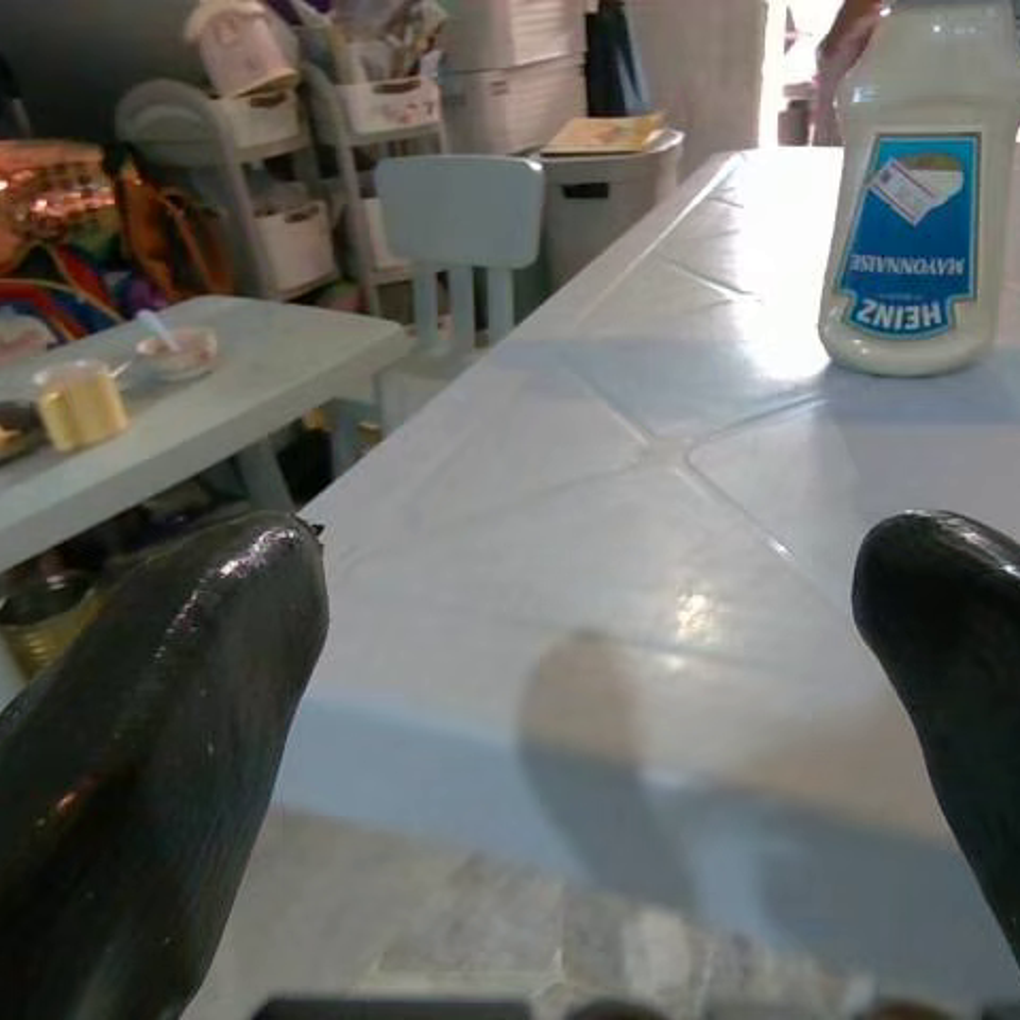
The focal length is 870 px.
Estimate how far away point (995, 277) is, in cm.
28.7
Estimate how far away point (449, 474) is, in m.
0.27
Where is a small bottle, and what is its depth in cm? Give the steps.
Pixel: (933, 100)
Edge pixels: (842, 179), (1007, 192)
Span in pixels = √((1007 − 842)² + (192 − 179)²) = 166 px
Physical span ≈ 5.1 cm
Depth = focal length × physical span ÷ span in pixels = 870 × 5.1 ÷ 166 = 26.7 cm
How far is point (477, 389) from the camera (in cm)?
33.3
